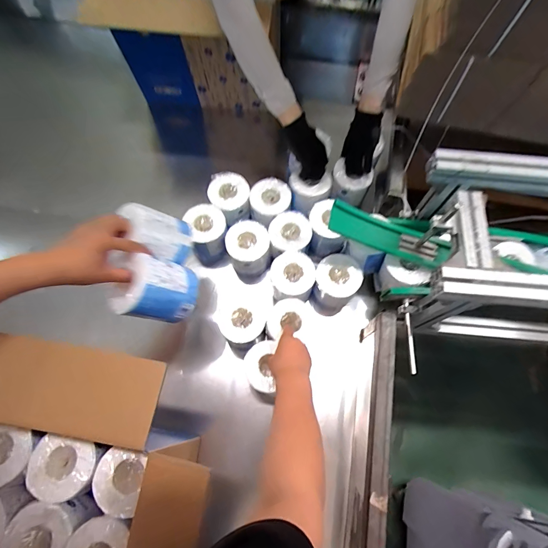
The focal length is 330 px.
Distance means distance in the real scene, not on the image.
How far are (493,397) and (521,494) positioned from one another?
0.43 m

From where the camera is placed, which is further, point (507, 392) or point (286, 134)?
point (507, 392)

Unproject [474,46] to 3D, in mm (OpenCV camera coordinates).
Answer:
(340, -385, 552)

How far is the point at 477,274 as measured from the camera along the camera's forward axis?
0.50 m

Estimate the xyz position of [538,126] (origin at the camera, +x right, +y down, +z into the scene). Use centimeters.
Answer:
(52.8, -29.3, 65.0)

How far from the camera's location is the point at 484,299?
0.52 m

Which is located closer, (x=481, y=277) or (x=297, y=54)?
(x=481, y=277)

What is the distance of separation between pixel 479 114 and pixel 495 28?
174mm

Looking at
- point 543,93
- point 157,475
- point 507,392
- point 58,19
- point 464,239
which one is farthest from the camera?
point 507,392

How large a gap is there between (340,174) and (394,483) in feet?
3.95

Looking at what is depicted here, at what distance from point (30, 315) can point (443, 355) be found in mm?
1426

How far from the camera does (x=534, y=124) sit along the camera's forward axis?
64.8 cm

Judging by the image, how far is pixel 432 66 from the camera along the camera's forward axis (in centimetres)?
61.9

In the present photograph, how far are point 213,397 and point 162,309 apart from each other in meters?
0.30

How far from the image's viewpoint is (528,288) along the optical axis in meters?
0.49

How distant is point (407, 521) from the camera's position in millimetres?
1134

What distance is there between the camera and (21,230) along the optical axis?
980 mm

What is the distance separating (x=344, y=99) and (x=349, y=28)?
0.896 ft

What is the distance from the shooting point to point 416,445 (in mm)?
1328

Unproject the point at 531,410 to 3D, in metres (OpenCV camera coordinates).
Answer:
(1.044, 0.554, 1.324)

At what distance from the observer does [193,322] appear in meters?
0.97

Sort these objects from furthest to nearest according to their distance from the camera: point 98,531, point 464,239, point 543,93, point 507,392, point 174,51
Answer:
1. point 507,392
2. point 174,51
3. point 543,93
4. point 464,239
5. point 98,531

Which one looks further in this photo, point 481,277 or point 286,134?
point 286,134
